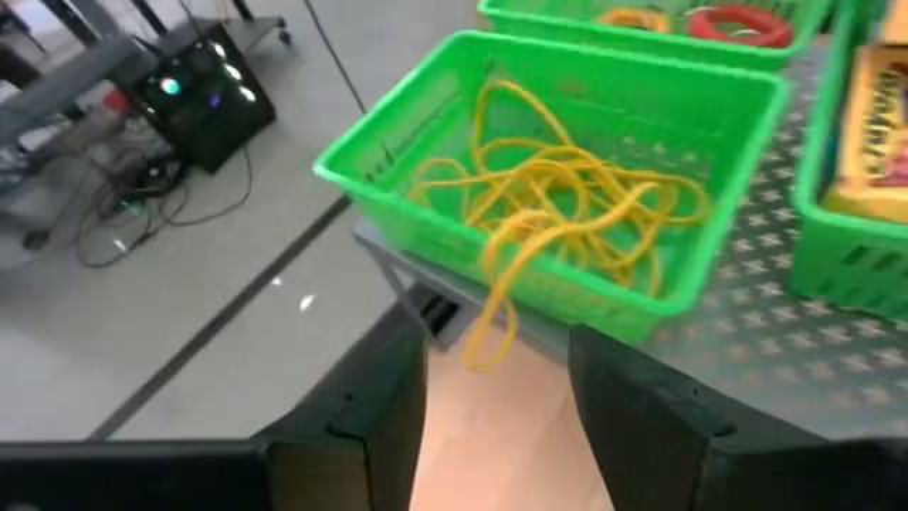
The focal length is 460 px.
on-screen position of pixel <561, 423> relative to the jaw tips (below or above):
below
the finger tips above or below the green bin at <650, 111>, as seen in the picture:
below
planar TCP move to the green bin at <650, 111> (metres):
right by 0.073; up by 0.048
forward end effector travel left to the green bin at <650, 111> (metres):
0.111
